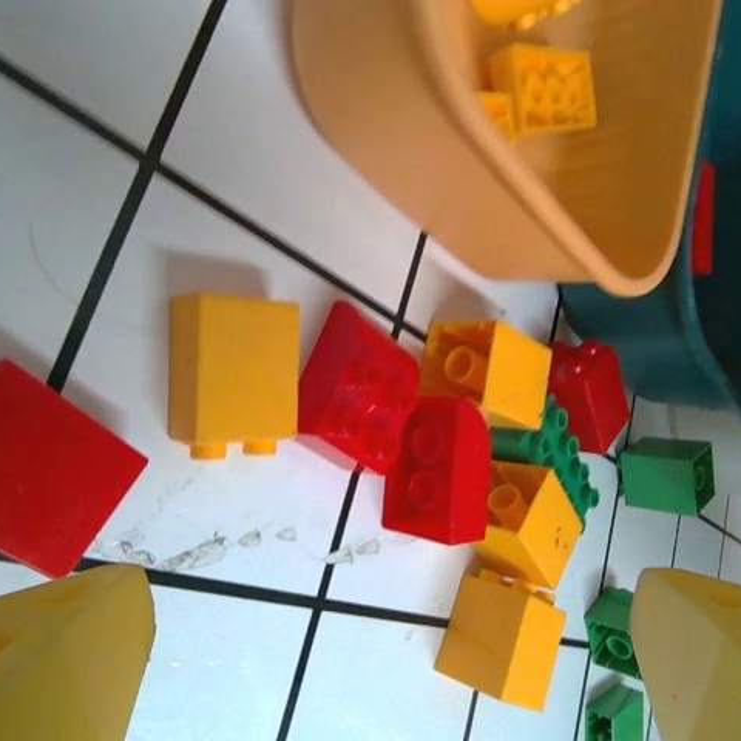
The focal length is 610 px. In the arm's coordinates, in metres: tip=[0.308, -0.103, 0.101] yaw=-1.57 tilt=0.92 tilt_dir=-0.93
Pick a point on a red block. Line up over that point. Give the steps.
Red block: pixel (13, 470)
Where the gripper would land: (138, 516)
Error right in the image ~ -0.032 m
Error up in the image ~ 0.016 m
Image right, in the arm's axes = (cos(yaw), sin(yaw)) = (cos(-1.57), sin(-1.57)) = (0.001, -1.000)
Image up, in the arm's axes = (-sin(yaw), cos(yaw)) = (1.000, 0.001)
Move = error right * image right + error up * image up = -0.032 * (0.001, -1.000) + 0.016 * (1.000, 0.001) = (0.016, 0.032) m
Goal = tip + move = (0.308, -0.103) + (0.016, 0.032) = (0.324, -0.071) m
Distance to move = sqrt(0.016**2 + 0.032**2) = 0.036 m
Lined up to begin with (within 0.02 m)? 0.036 >= 0.02, so no
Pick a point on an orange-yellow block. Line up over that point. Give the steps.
Orange-yellow block: pixel (233, 346)
Where the gripper would land: (138, 516)
Error right in the image ~ 0.018 m
Error up in the image ~ 0.044 m
Image right, in the arm's axes = (cos(yaw), sin(yaw)) = (cos(-1.57), sin(-1.57)) = (0.001, -1.000)
Image up, in the arm's axes = (-sin(yaw), cos(yaw)) = (1.000, 0.001)
Move = error right * image right + error up * image up = 0.018 * (0.001, -1.000) + 0.044 * (1.000, 0.001) = (0.044, -0.018) m
Goal = tip + move = (0.308, -0.103) + (0.044, -0.018) = (0.352, -0.121) m
Distance to move = sqrt(0.044**2 + (-0.018)**2) = 0.048 m
Lined up to begin with (within 0.02 m)? 0.048 >= 0.02, so no
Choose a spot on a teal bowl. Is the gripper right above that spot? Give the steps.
Teal bowl: pixel (700, 343)
Where the gripper would land: (138, 516)
Error right in the image ~ 0.206 m
Error up in the image ~ 0.052 m
Image right, in the arm's axes = (cos(yaw), sin(yaw)) = (cos(-1.57), sin(-1.57)) = (0.001, -1.000)
Image up, in the arm's axes = (-sin(yaw), cos(yaw)) = (1.000, 0.001)
Move = error right * image right + error up * image up = 0.206 * (0.001, -1.000) + 0.052 * (1.000, 0.001) = (0.052, -0.206) m
Goal = tip + move = (0.308, -0.103) + (0.052, -0.206) = (0.360, -0.309) m
Distance to move = sqrt(0.052**2 + (-0.206)**2) = 0.212 m
Lined up (within 0.02 m)? 0.212 >= 0.02, so no
